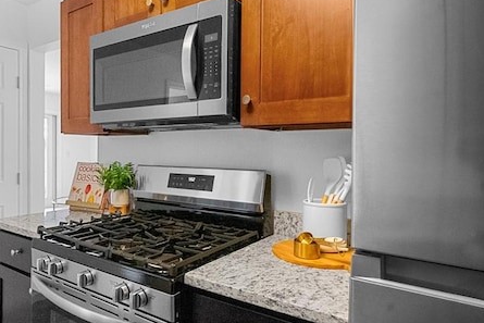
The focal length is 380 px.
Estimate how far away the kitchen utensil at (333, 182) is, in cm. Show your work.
Edges: (328, 158), (327, 202)
Real size: about 16.9 cm
Size in the image = sqrt((328 - 327)^2 + (202 - 158)^2) = 44 px
Depth = focal length * real size / size in the image = 380 * 16.9 / 44 = 146.0 cm
